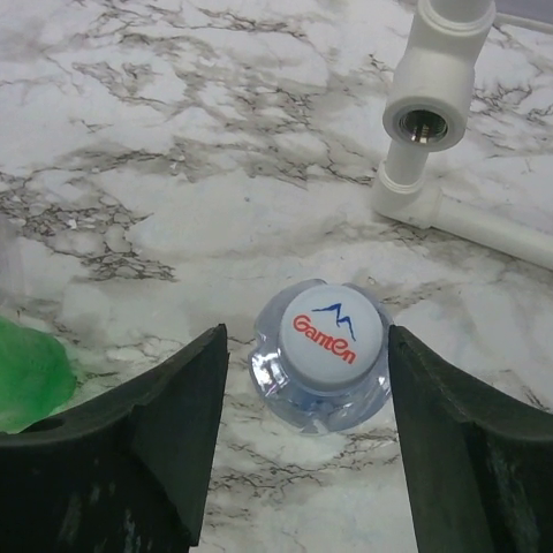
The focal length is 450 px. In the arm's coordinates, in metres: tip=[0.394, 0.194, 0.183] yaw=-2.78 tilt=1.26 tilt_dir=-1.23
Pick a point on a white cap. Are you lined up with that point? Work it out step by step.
White cap: pixel (332, 328)
Going straight down, the gripper lands at: (306, 338)
Error right in the image ≈ 0.008 m
Error up in the image ≈ -0.001 m
Image right, in the arm's axes = (cos(yaw), sin(yaw)) = (cos(-2.78), sin(-2.78)) = (-0.935, -0.354)
Image up, in the arm's axes = (-sin(yaw), cos(yaw)) = (0.354, -0.935)
Move = error right · image right + error up · image up = 0.008 · (-0.935, -0.354) + (-0.001) · (0.354, -0.935) = (-0.008, -0.002) m
Goal = tip + move = (0.394, 0.194) + (-0.008, -0.002) = (0.386, 0.192) m
Distance to move = √((-0.008)² + (-0.002)²) = 0.008 m
Lined up (within 0.02 m)? 0.008 < 0.02, so yes
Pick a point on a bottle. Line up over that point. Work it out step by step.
Bottle: pixel (318, 368)
Going straight down, the gripper lands at: (306, 338)
Error right in the image ≈ 0.004 m
Error up in the image ≈ -0.012 m
Image right, in the arm's axes = (cos(yaw), sin(yaw)) = (cos(-2.78), sin(-2.78)) = (-0.935, -0.354)
Image up, in the arm's axes = (-sin(yaw), cos(yaw)) = (0.354, -0.935)
Move = error right · image right + error up · image up = 0.004 · (-0.935, -0.354) + (-0.012) · (0.354, -0.935) = (-0.008, 0.010) m
Goal = tip + move = (0.394, 0.194) + (-0.008, 0.010) = (0.386, 0.204) m
Distance to move = √((-0.008)² + 0.010²) = 0.013 m
Lined up before moving (within 0.02 m)? 0.013 < 0.02, so yes
